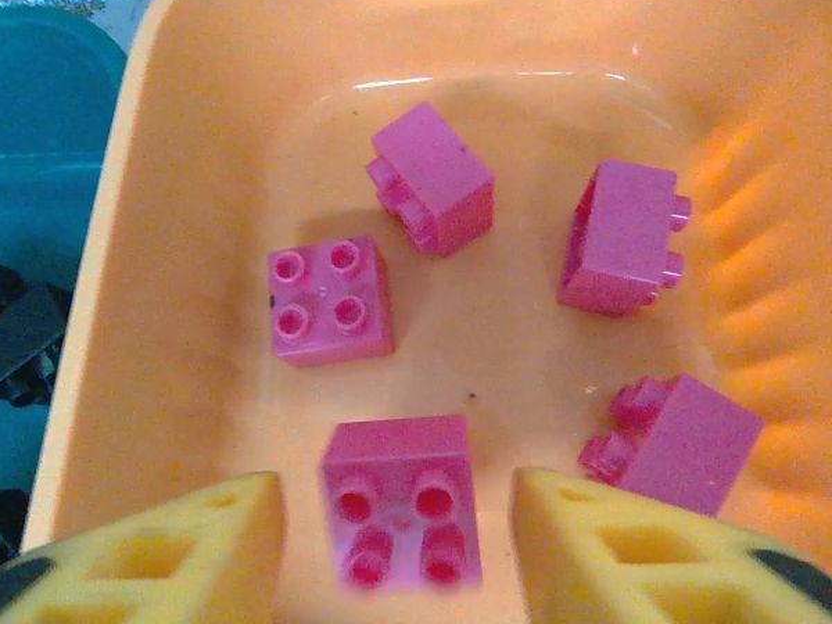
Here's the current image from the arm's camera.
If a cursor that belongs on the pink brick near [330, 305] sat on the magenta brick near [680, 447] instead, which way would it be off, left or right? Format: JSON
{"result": "right"}
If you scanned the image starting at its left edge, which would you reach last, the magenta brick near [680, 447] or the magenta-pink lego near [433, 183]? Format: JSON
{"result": "the magenta brick"}
